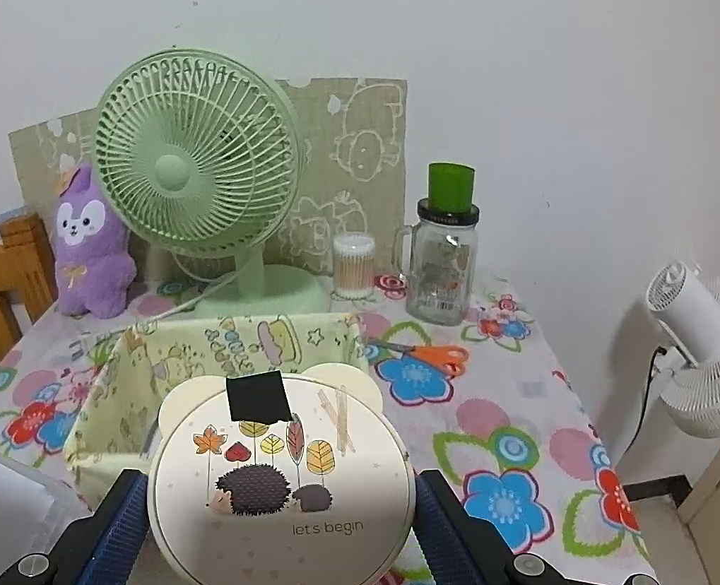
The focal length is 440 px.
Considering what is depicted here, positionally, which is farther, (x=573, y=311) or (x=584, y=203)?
(x=573, y=311)

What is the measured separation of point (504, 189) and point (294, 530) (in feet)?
2.004

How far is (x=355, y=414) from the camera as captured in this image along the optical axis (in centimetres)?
12.5

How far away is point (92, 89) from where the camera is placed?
49.2 cm

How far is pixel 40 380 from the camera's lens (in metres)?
0.408

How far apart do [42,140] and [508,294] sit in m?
0.736

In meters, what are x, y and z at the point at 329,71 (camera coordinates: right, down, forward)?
(-0.028, -0.297, 0.528)

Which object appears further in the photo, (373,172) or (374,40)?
(373,172)

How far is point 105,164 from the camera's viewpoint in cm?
37.8

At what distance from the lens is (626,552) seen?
25.6 centimetres

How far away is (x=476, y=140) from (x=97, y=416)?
0.568 m

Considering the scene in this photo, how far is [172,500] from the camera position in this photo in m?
0.097

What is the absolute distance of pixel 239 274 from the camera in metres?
0.520

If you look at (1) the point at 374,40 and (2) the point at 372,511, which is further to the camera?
(1) the point at 374,40

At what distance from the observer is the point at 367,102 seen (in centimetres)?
55.1

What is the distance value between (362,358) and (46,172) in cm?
58.5

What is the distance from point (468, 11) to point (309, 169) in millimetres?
327

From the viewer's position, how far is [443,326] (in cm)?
53.0

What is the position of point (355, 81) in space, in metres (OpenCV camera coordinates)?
(0.004, -0.284, 0.537)

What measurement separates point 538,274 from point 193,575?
69.7cm

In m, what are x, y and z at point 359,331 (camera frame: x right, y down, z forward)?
(-0.001, 0.030, 0.339)

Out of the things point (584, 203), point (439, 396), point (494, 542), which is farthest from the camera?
point (584, 203)

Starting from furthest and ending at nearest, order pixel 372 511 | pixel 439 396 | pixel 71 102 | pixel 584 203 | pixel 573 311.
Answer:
pixel 573 311 > pixel 584 203 > pixel 71 102 > pixel 439 396 > pixel 372 511
